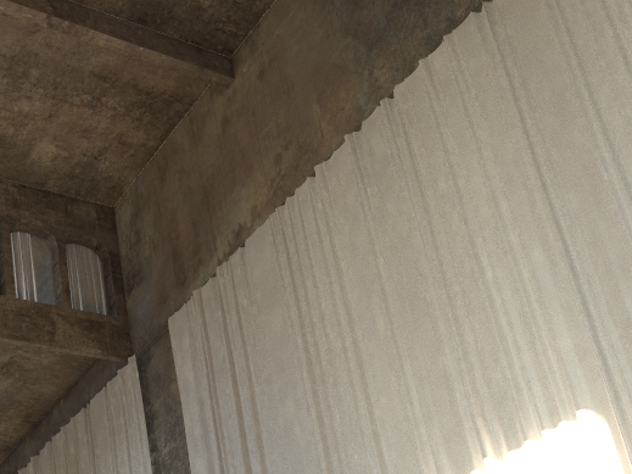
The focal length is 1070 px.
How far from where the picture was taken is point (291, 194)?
1318cm

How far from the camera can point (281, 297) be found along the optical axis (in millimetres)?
12591

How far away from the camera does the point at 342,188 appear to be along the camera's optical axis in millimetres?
12119

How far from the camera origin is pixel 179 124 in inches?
624

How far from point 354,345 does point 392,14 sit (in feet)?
12.0

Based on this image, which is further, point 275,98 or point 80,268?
point 80,268

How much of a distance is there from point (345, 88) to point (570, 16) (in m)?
3.30

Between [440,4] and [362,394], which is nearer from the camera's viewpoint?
[362,394]

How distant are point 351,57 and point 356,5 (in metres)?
0.61

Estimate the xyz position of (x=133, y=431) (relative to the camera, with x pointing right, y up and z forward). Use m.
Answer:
(-2.57, -2.71, 14.80)

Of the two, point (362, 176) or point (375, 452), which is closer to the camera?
point (375, 452)

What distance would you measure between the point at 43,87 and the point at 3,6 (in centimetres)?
182

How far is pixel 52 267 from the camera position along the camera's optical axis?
15925 mm

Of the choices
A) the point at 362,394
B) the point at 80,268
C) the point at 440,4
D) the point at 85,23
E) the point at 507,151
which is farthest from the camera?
the point at 80,268

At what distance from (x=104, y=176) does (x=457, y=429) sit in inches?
331

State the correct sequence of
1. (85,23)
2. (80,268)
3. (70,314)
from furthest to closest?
(80,268)
(70,314)
(85,23)

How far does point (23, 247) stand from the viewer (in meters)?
16.0

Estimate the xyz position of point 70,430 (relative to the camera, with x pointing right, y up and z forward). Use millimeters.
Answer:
(-3874, -3002, 16458)

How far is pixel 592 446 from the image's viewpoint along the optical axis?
864 centimetres

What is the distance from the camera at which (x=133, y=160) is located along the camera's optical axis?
53.5 ft

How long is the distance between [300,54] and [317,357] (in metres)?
3.97

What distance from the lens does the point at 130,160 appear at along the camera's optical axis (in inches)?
641

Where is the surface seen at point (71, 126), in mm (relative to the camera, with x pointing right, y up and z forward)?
(-3461, 1554, 15432)
